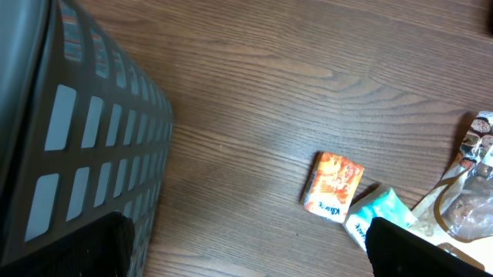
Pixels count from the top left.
Question: Work out how far left or right the orange pack is from the claw. Give it in m. Use signs: + is left.
Answer: -0.108

Question: How should I move, left or right, to get my gripper in line with the black slotted basket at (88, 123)?
Answer: left

Question: How far in front of the end effector tip, along its axis, is the orange pack? Give it in m.
Answer: 0.186

Question: With 0.05 m more along my pointing direction, would I still be short of the black slotted basket?
Answer: no

